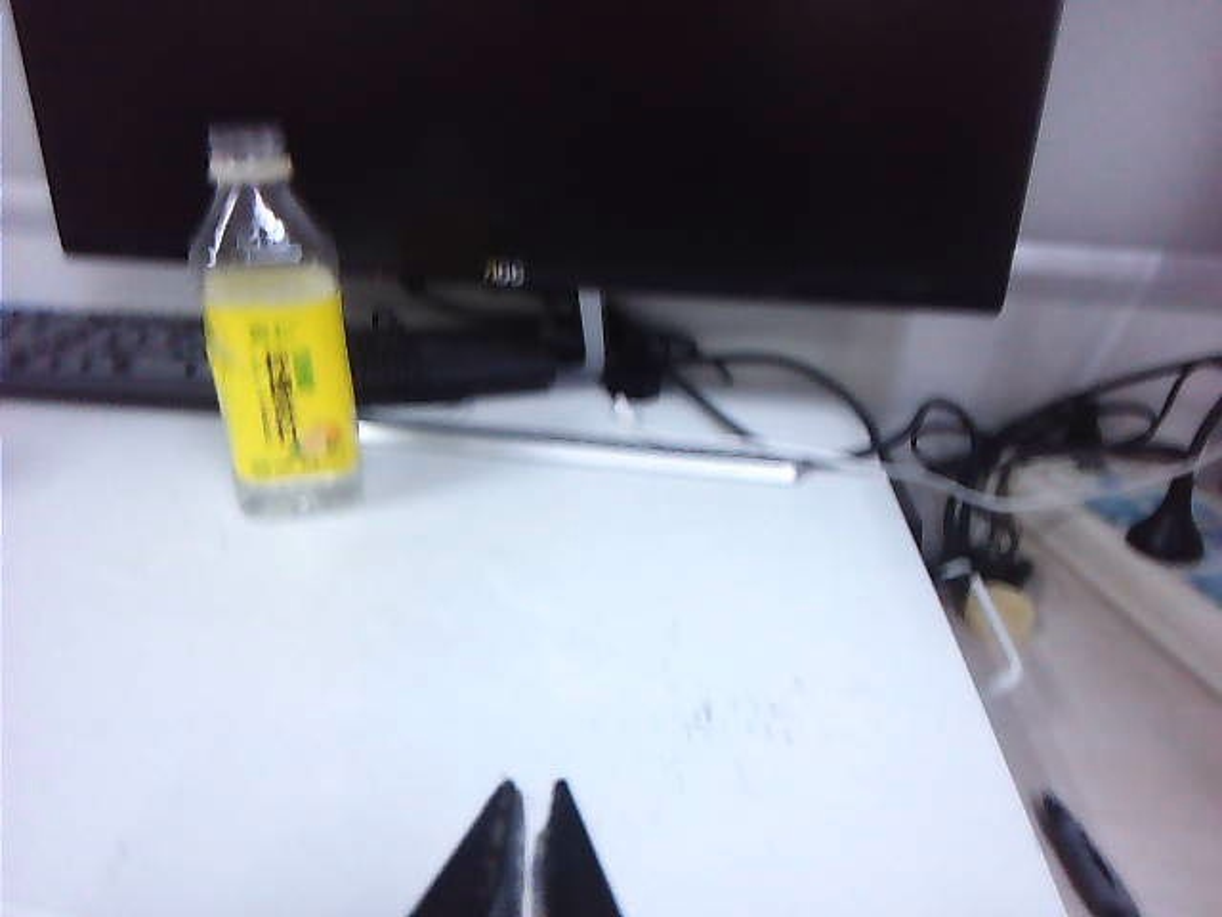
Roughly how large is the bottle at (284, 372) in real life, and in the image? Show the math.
Real size: about 16.6 cm
Opposite edges: (241, 127), (308, 509)
Size in pixels = sqrt((308 - 241)^2 + (509 - 127)^2) = 388 px
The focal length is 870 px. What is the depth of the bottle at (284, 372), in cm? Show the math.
Distance from the camera = focal length * real size / size in pixels = 870 * 16.6 / 388 = 37.2 cm
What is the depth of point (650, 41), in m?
0.429
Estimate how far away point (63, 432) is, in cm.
48.4
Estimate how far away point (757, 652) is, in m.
0.328
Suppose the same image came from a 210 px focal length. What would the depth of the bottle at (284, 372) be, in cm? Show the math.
Distance from the camera = focal length * real size / size in pixels = 210 * 16.6 / 388 = 9.0 cm
